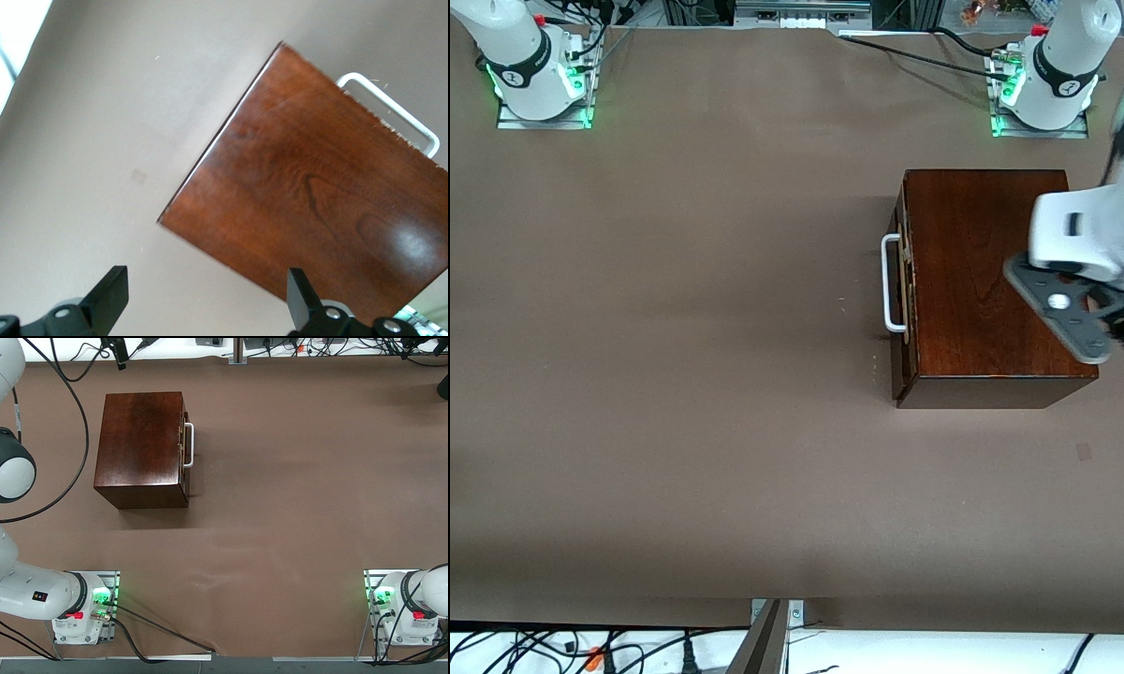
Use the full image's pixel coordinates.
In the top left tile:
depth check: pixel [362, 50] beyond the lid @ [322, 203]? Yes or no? yes
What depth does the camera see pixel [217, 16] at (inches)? 18.3 inches
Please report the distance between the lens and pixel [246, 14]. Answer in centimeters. 46.2 centimeters
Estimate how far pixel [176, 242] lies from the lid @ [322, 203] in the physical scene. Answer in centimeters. 36.3 centimeters
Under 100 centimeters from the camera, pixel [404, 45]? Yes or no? yes
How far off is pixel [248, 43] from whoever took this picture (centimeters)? 47.4 centimeters
